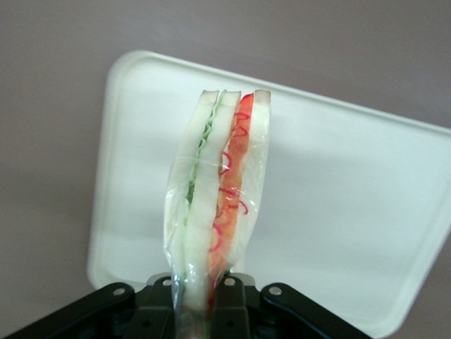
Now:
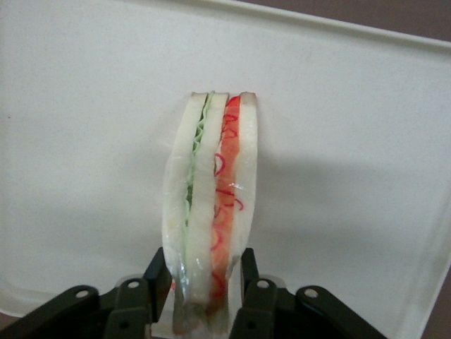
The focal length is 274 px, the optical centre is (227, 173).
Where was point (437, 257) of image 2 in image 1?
[419, 265]
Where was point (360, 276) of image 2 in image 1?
[366, 277]
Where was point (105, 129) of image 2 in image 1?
hidden
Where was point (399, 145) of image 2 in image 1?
[402, 191]
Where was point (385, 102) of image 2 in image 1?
[396, 162]
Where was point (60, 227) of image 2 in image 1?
[157, 235]
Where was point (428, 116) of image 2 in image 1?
[422, 173]
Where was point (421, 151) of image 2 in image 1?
[416, 195]
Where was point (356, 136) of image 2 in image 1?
[374, 183]
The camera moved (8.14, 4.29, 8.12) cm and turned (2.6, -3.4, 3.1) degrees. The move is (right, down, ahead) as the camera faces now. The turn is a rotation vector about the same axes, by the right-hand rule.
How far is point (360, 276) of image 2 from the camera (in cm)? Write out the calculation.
Match in image 1: (366, 277)
Lens distortion: small
With the camera's turn undone = (366, 277) rotated by (-2.6, 3.4, -3.1) degrees = (396, 287)
Parallax in x = 396 - 360 = 36 px
Pixels from centre = 396 - 227 = 169 px
Depth = (focal length * move right - pixels from centre * move ahead) / parallax = (274 * 8.14 - 169 * 8.12) / 36 = (2230.36 - 1372.28) / 36 = 858.08 / 36 = 23.8 cm
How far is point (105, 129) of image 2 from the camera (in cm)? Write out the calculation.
Match in image 1: hidden, so can't triangulate
Depth ≈ 20.2 cm
